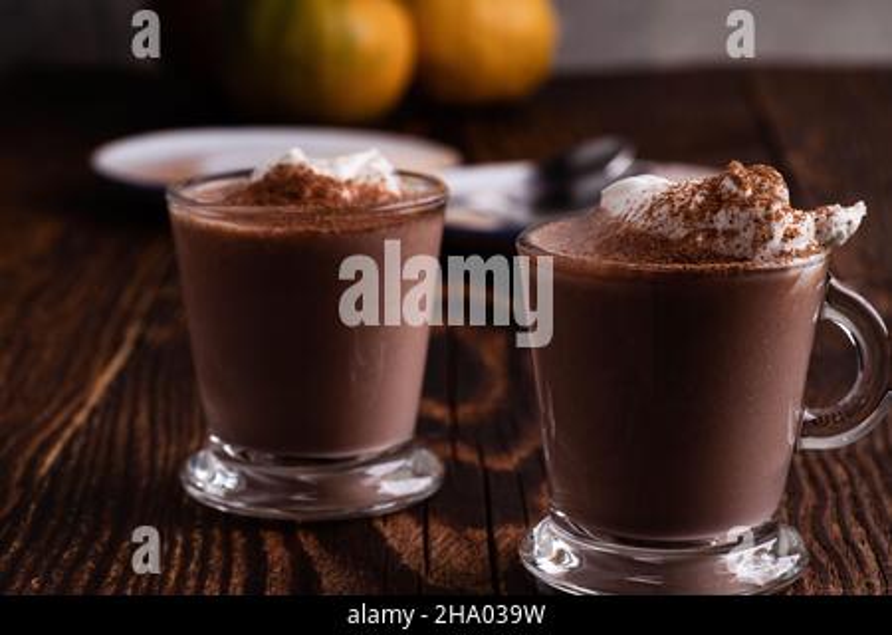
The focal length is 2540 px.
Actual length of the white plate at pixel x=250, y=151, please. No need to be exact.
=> 0.17 metres
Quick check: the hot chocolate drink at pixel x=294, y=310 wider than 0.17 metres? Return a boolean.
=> false
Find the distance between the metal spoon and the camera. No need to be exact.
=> 1.10 metres
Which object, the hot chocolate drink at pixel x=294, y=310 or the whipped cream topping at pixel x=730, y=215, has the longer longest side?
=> the hot chocolate drink
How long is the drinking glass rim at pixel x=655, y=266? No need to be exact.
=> 0.08 metres
